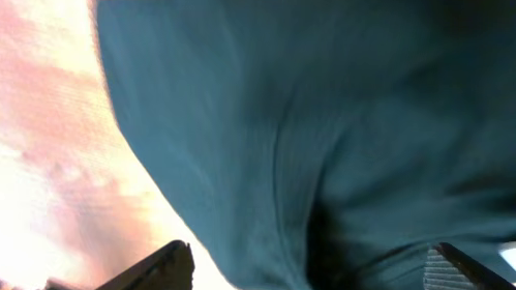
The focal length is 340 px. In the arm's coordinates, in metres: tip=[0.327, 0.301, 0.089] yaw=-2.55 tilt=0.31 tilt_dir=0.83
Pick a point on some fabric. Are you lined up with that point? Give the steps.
Fabric: at (376, 100)
Spot straight below the gripper: (361, 125)
Gap right in the picture ≈ 0.007 m
Gap up in the picture ≈ 0.014 m
Picture right, in the arm's axes = (cos(yaw), sin(yaw)) = (cos(-2.55), sin(-2.55)) = (-0.830, -0.558)
Picture up, in the arm's axes = (-sin(yaw), cos(yaw)) = (0.558, -0.830)
Move = gap right × picture right + gap up × picture up = 0.007 × (-0.830, -0.558) + 0.014 × (0.558, -0.830) = (0.002, -0.016) m
Target = tip + move = (0.327, 0.301) + (0.002, -0.016) = (0.329, 0.285) m
Length of the move = √(0.002² + (-0.016)²) = 0.016 m
Lined up (within 0.02 m)? 0.016 < 0.02, so yes
